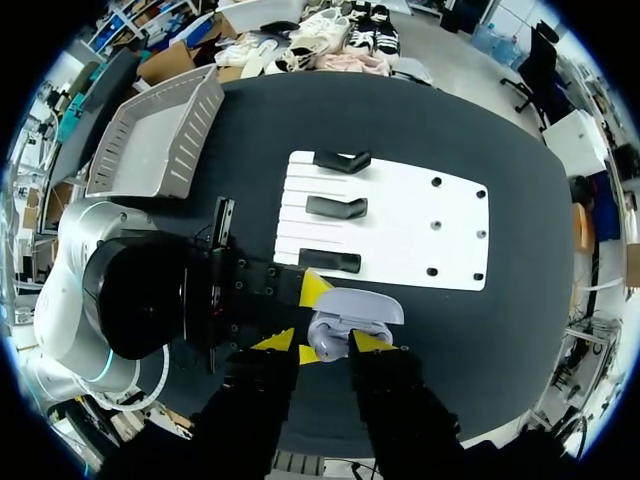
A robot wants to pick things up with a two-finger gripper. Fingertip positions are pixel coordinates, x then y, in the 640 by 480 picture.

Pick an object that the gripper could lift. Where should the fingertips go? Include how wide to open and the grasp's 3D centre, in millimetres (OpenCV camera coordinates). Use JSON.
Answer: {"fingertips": [[334, 227], [337, 194]], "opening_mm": 41, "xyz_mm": [14, -48, 249]}

